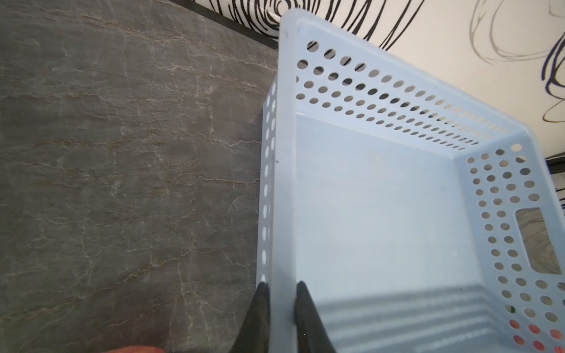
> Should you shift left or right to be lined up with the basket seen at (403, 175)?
Pretty sure it's right.
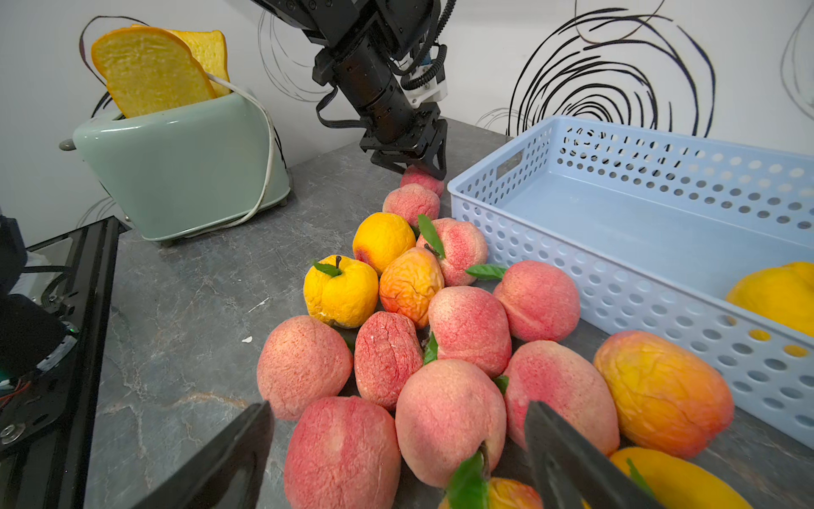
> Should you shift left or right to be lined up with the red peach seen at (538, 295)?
Pretty sure it's right.
